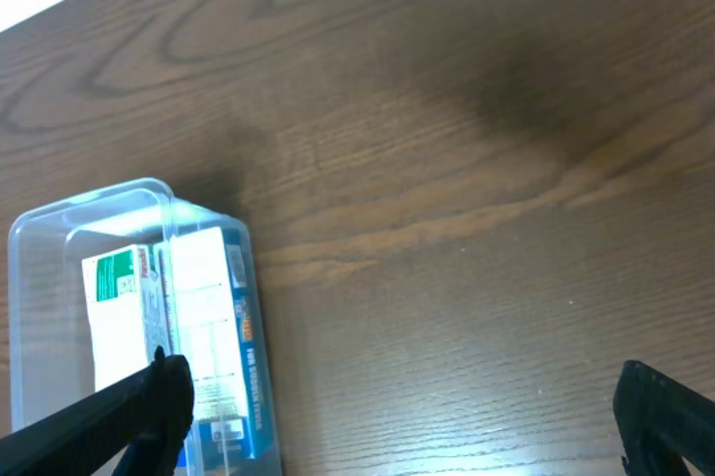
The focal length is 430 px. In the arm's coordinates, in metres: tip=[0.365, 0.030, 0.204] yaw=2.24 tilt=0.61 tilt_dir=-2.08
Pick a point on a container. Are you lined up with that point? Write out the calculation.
Container: at (129, 213)
Spot straight below the gripper: (481, 325)
Gap right in the picture ≈ -0.236 m
Gap up in the picture ≈ 0.076 m
Picture right, in the arm's axes = (cos(yaw), sin(yaw)) = (cos(2.24), sin(2.24)) = (-0.620, 0.784)
Picture up, in the arm's axes = (-sin(yaw), cos(yaw)) = (-0.784, -0.620)
Move = gap right × picture right + gap up × picture up = -0.236 × (-0.620, 0.784) + 0.076 × (-0.784, -0.620) = (0.087, -0.232) m
Goal = tip + move = (0.365, 0.030) + (0.087, -0.232) = (0.452, -0.202) m
Distance to move = √(0.087² + (-0.232)²) = 0.248 m
Lined up (within 0.02 m)? 0.248 ≥ 0.02, so no
